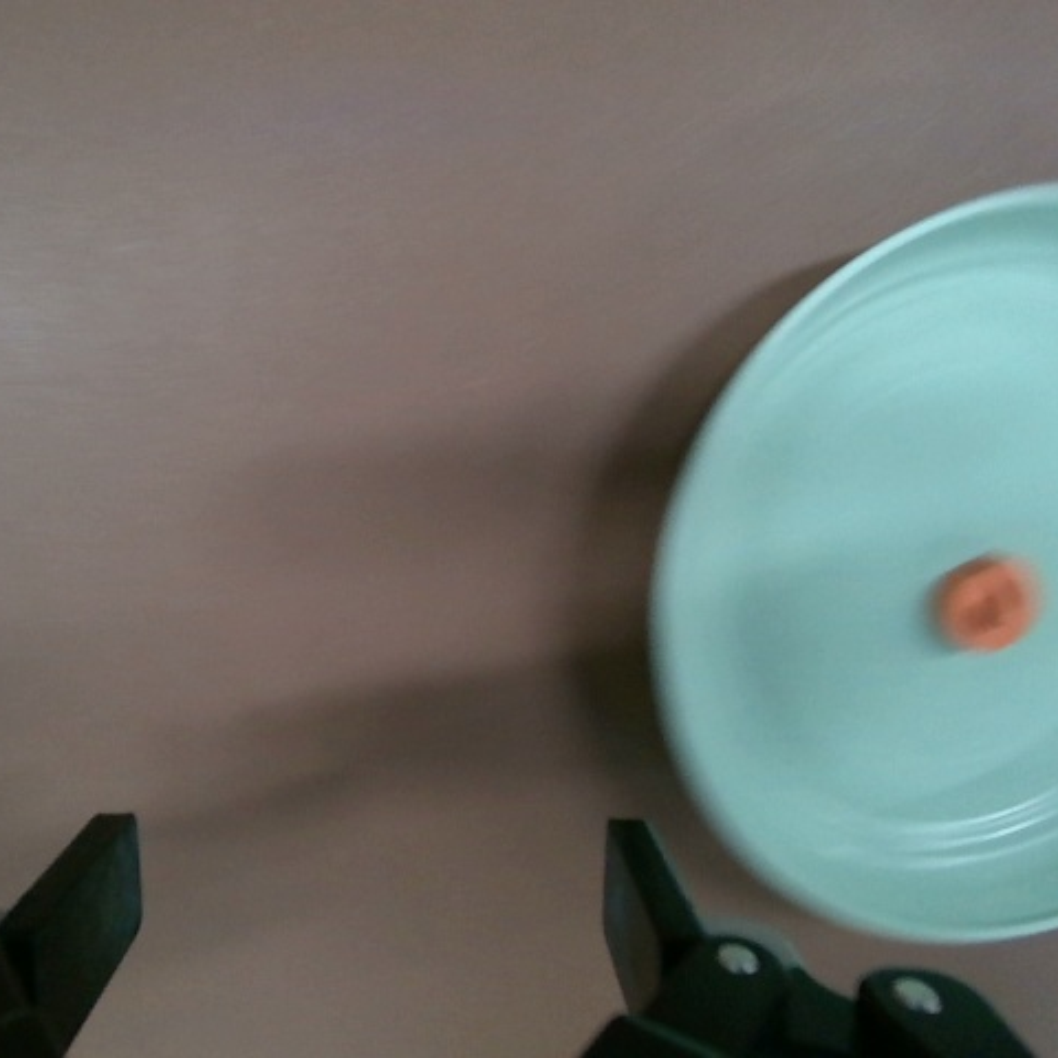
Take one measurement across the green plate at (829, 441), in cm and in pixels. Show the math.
Real size ~ 18.5 cm
Edges: (891, 236), (891, 933)
Size in pixels = 933 - 236 = 697 px
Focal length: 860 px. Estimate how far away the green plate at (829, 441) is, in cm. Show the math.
Depth = focal length * real size / size in pixels = 860 * 18.5 / 697 = 22.8 cm
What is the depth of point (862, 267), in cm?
19.8
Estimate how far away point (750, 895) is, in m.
0.26
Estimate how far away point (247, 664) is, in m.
0.23
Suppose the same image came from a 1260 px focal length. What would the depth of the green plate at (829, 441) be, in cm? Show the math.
Depth = focal length * real size / size in pixels = 1260 * 18.5 / 697 = 33.4 cm
